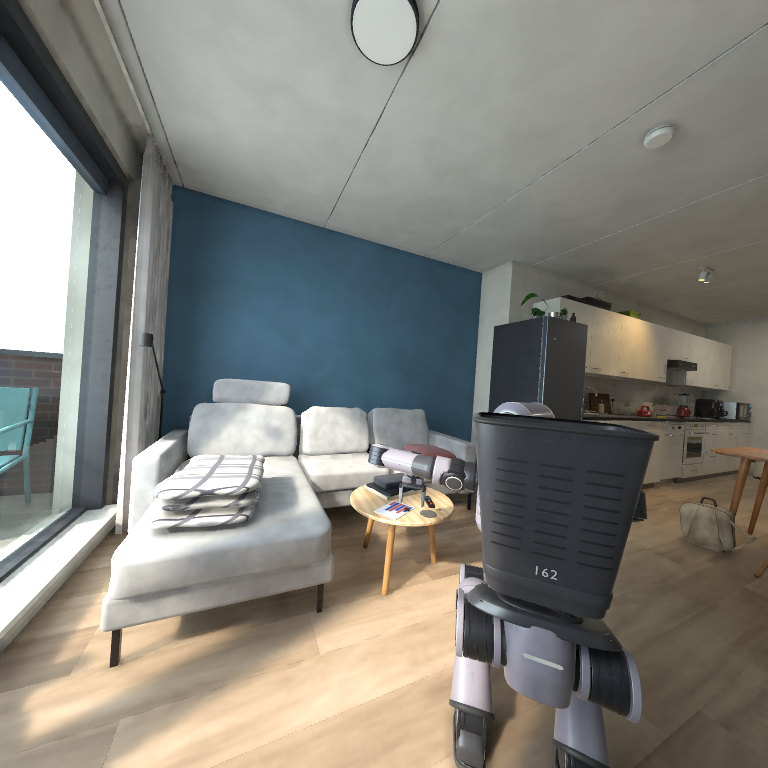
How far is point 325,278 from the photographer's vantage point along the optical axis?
9.752 feet

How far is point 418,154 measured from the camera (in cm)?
194.1

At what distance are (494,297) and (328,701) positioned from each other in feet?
12.170

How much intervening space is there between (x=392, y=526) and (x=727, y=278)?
16.091 ft

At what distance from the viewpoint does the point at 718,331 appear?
530.3cm

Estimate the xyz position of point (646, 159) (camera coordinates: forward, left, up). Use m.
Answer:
(1.857, -1.662, 1.421)

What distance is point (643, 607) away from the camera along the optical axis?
156.2 centimetres

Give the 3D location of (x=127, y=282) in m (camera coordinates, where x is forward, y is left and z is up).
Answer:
(2.059, 1.801, 0.713)

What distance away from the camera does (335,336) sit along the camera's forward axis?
9.946 feet

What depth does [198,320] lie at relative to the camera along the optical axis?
2.526 m

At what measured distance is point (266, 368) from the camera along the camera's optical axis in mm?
2764

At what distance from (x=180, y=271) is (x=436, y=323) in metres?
2.591

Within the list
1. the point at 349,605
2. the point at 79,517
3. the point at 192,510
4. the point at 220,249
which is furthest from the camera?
the point at 220,249

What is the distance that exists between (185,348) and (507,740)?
116.78 inches

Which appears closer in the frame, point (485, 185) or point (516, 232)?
point (485, 185)

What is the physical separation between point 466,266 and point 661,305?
136.87 inches

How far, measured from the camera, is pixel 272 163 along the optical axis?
6.934ft

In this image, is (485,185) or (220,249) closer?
(485,185)

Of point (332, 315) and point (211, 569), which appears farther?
point (332, 315)

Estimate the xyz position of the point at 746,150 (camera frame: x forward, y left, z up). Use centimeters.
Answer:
(174.3, -215.5, 138.8)

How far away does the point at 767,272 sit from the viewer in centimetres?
326.6

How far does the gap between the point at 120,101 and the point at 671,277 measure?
5.368m

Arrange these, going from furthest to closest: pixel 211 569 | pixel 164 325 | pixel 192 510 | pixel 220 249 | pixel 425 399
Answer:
pixel 425 399
pixel 220 249
pixel 164 325
pixel 192 510
pixel 211 569
